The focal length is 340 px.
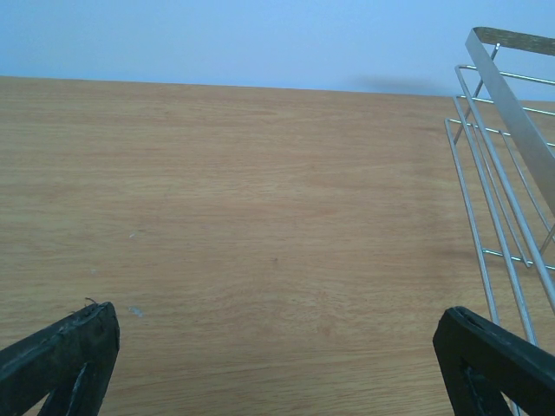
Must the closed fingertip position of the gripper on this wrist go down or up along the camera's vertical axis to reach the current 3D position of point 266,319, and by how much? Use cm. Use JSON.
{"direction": "down", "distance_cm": 3.4}

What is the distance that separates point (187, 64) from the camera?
408mm

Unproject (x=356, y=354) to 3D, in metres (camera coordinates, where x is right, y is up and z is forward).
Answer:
(0.047, -0.085, 0.191)

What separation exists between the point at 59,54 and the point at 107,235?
27.5 cm

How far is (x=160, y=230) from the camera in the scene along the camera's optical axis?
0.803 feet

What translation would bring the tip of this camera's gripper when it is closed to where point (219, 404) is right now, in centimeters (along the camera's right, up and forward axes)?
(-2.8, -6.4, 7.1)

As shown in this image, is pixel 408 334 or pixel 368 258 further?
pixel 368 258

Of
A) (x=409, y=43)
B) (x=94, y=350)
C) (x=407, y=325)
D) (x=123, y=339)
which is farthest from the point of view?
(x=409, y=43)

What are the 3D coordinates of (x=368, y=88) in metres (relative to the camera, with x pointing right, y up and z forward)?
(0.127, 0.158, 0.458)

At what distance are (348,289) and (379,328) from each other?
0.031m

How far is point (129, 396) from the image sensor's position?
16.4 cm

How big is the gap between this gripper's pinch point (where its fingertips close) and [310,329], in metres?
0.114

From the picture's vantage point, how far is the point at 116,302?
20.0 centimetres

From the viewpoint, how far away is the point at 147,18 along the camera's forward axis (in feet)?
1.209

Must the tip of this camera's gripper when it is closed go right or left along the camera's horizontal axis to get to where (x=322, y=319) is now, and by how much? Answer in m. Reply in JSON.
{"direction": "right", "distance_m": 0.028}

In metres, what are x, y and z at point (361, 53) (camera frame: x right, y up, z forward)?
(0.108, 0.190, 0.422)

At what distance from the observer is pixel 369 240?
258 mm

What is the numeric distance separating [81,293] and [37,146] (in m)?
0.175

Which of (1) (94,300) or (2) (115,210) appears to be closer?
(1) (94,300)

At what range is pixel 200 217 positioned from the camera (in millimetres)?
258

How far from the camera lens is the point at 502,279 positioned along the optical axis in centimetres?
24.2

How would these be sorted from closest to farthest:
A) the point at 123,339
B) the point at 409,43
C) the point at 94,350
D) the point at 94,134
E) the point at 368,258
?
the point at 94,350 < the point at 123,339 < the point at 368,258 < the point at 94,134 < the point at 409,43

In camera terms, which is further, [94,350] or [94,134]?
[94,134]

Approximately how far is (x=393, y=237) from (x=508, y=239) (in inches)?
3.84

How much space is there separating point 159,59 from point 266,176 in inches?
8.65

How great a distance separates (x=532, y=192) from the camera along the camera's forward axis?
0.319 metres

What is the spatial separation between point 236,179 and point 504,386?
0.814 feet
